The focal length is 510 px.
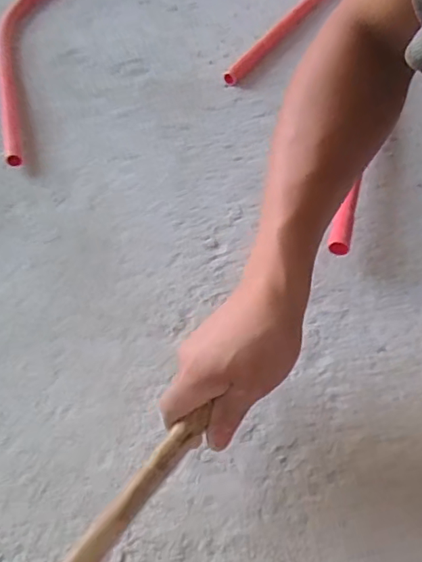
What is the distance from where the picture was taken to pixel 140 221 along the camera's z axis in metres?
0.614

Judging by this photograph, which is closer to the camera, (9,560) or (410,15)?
(410,15)

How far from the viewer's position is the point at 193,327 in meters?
0.527

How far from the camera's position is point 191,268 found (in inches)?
22.34

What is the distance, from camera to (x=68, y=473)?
45.0 centimetres

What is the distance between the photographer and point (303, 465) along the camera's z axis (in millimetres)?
441

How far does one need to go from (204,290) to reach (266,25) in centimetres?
63.0

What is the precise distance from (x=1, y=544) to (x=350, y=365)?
33.7 cm

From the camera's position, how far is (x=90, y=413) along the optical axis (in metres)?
0.480

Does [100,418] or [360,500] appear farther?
[100,418]

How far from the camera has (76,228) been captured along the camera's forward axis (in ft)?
2.000

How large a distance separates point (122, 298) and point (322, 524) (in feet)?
0.961

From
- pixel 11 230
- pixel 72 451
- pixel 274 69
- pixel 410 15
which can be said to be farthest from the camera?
pixel 274 69

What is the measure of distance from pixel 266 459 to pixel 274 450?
0.010 meters

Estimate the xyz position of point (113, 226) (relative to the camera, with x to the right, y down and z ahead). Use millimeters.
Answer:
(-116, -65, 610)

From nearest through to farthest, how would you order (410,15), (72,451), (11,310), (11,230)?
(410,15) → (72,451) → (11,310) → (11,230)

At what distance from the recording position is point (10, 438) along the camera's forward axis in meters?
0.470

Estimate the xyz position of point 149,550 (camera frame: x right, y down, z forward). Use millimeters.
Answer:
(-48, 215, 409)

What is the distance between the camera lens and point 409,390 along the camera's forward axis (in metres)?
0.473

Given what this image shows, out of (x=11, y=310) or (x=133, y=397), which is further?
(x=11, y=310)

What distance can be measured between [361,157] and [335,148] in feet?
0.098

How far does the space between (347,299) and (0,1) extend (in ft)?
2.693

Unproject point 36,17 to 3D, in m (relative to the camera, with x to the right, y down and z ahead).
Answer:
(-0.318, -0.481, 0.937)
